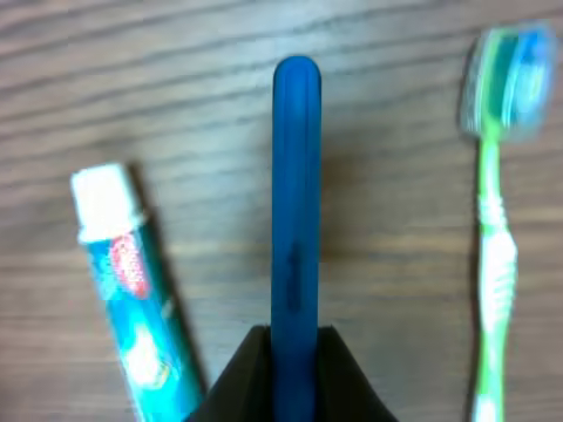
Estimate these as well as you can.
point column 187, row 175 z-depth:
5.7 inches
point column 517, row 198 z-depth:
5.6 inches
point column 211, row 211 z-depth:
5.8 inches
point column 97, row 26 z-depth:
5.3 inches
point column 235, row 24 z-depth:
5.2 inches
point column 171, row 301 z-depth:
6.1 inches
